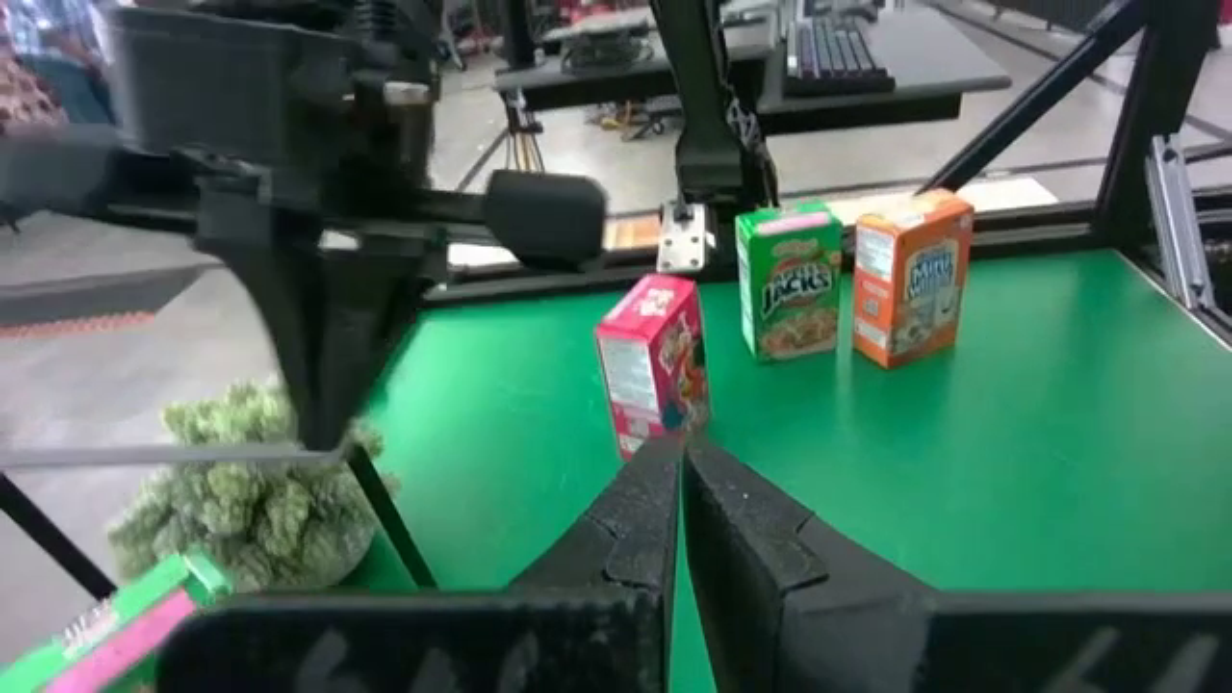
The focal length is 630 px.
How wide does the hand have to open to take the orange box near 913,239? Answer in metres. 0.082
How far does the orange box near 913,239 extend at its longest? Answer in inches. 5.1
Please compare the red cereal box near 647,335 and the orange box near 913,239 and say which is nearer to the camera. red cereal box
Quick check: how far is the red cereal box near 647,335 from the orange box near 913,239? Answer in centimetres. 21.2
